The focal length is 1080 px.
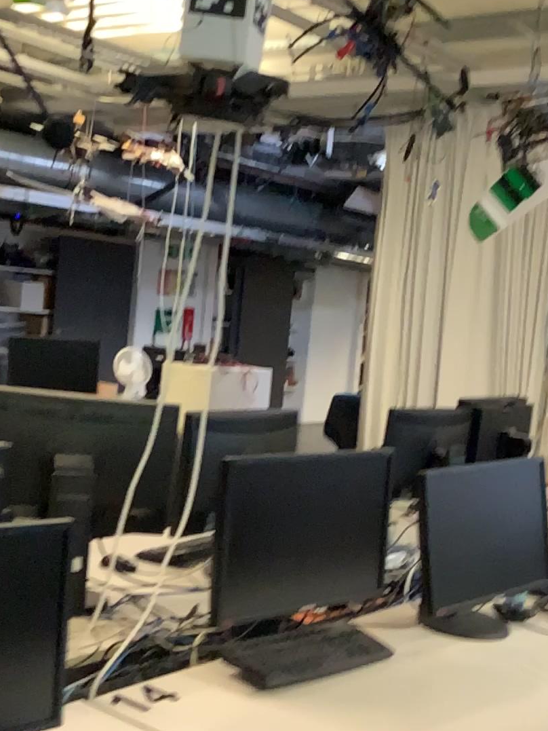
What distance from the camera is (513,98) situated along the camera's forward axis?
298 cm

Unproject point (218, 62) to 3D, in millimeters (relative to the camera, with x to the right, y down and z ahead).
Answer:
(-97, -525, 1867)

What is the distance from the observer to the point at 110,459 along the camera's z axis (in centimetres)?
279

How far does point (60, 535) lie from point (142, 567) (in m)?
1.04

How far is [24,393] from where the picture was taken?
290 centimetres

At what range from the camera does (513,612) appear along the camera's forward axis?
303 centimetres

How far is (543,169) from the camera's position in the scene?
4091 millimetres

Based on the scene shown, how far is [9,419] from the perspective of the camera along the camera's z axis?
2708mm

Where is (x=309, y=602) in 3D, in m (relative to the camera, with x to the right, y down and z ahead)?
(0.08, 0.55, 2.53)

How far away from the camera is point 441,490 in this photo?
111 inches

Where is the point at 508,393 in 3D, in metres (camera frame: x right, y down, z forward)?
(0.95, 0.11, 4.43)

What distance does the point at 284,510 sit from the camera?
7.89ft

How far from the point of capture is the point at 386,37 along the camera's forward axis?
2.37 meters
